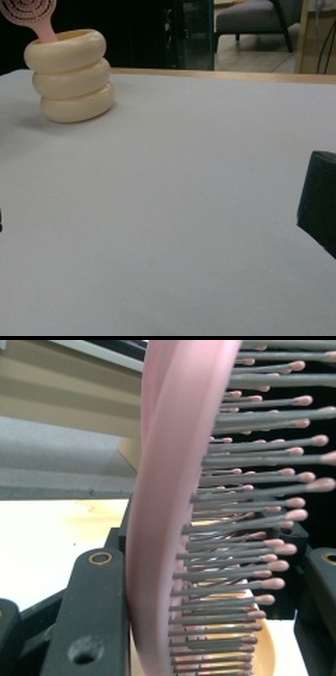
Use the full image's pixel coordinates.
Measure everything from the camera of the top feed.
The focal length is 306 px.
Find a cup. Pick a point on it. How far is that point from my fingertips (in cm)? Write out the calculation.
Where the fingertips would meet: pixel (151, 185), depth ~ 11.2 cm
Cup: pixel (72, 77), depth ~ 36.2 cm
Forward = object depth - fingertip depth = 36.2 - 11.2 = 25.0 cm
Right of the fingertips ~ -7.4 cm
Down from the fingertips ~ -11.4 cm
Distance = sqrt(forward**2 + right**2 + down**2) = sqrt(25.0**2 + (-7.4)**2 + (-11.4)**2) = 28.5 cm
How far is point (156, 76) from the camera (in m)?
0.518
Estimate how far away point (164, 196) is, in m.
0.235
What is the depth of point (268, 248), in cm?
17.7
